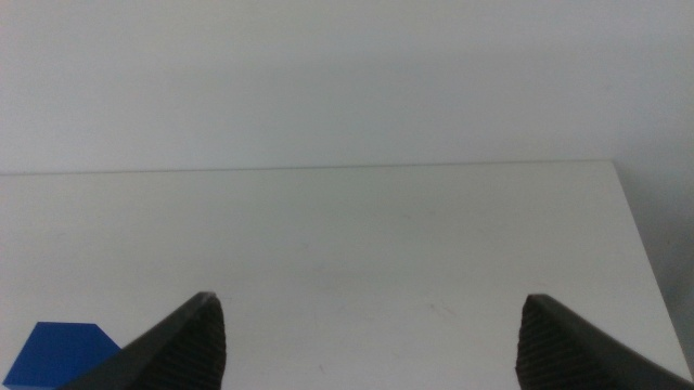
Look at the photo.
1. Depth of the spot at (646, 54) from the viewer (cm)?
52.4 cm
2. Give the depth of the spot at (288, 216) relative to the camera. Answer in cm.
63.1 cm
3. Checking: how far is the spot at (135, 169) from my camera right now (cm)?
72.4 cm
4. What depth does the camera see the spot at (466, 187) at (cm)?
62.8 cm
